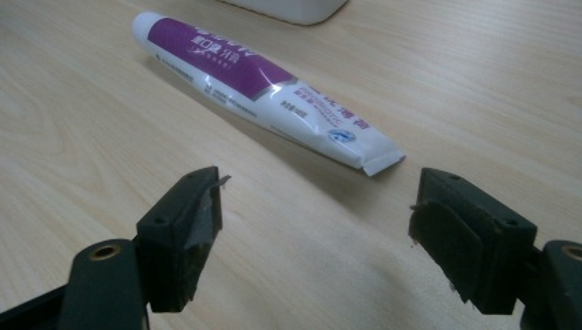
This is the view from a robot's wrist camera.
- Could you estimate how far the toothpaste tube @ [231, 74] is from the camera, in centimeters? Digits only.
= 17.0
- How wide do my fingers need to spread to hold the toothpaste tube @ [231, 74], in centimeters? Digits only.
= 3.3
